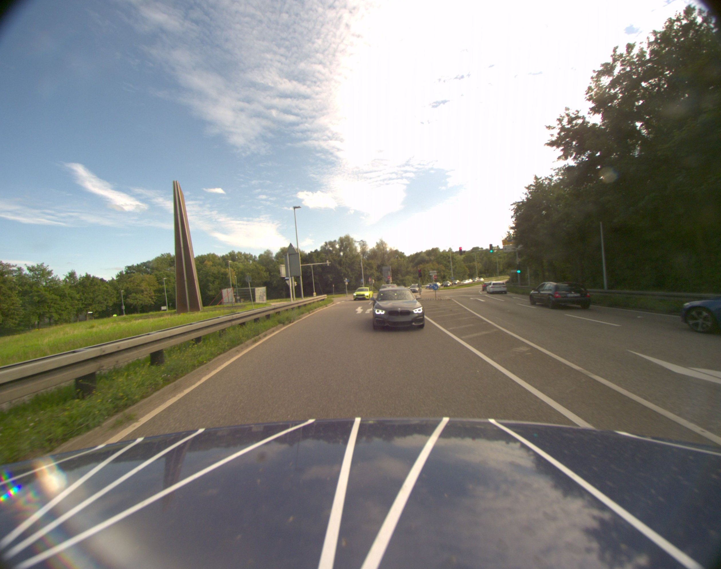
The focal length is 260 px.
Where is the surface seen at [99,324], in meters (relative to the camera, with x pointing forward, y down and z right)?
(19.07, 2.97, -19.41)

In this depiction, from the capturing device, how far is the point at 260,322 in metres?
10.8

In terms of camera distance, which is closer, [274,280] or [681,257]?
[681,257]

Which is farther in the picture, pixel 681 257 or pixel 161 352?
pixel 681 257

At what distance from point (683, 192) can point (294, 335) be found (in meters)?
15.5

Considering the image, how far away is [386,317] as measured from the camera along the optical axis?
934cm

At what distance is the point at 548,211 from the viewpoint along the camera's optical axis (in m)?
27.4

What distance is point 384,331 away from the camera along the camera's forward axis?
30.8 ft

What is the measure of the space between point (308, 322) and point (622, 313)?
47.1ft

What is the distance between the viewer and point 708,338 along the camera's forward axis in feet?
21.8

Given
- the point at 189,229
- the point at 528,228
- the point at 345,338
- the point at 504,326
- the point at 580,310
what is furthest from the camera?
the point at 189,229

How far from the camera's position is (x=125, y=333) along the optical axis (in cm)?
1148

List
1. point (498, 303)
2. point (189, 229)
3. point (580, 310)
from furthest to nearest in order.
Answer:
point (189, 229) > point (498, 303) > point (580, 310)

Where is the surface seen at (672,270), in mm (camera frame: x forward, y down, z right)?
(15872, -835, 18755)

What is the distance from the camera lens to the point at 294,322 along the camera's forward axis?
12.4 metres

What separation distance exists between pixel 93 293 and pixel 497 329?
91.9 meters

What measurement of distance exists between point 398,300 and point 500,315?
16.7 ft

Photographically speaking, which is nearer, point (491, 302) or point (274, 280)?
point (491, 302)

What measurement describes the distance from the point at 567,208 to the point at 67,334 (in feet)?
103

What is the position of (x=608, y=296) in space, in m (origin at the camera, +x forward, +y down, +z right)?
(14.04, 0.64, 13.24)

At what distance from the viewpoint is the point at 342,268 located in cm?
7121

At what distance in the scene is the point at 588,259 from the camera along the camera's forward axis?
90.9 feet

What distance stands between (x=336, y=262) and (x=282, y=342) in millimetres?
62906
